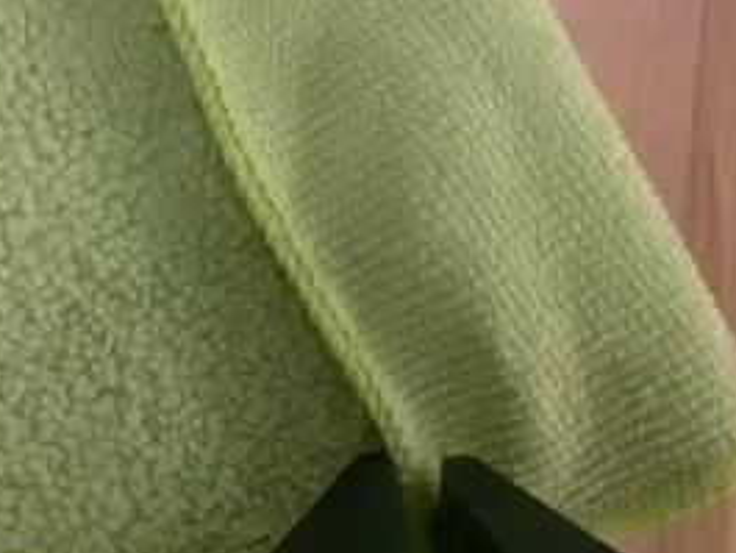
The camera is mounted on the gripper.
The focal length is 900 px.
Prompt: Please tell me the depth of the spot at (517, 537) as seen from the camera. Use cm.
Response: Depth: 8.1 centimetres.

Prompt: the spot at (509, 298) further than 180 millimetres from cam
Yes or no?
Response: No.

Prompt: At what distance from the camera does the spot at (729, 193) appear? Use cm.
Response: The spot at (729, 193) sits about 14.0 centimetres away.

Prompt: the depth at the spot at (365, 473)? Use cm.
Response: I'd estimate 9.8 centimetres.

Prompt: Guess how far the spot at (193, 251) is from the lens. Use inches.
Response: It's roughly 4.3 inches from the lens.

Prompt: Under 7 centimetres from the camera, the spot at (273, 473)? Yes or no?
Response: No.

